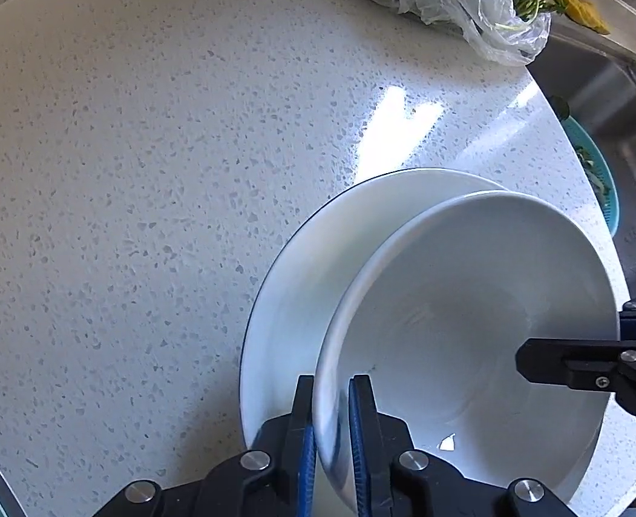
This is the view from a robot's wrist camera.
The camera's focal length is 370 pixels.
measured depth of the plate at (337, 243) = 14.0 centimetres.
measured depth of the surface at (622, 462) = 22.8 centimetres.
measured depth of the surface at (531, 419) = 15.2 centimetres.
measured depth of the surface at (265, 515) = 6.3 centimetres.
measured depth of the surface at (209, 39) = 25.0 centimetres.
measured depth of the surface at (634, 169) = 76.5 centimetres.
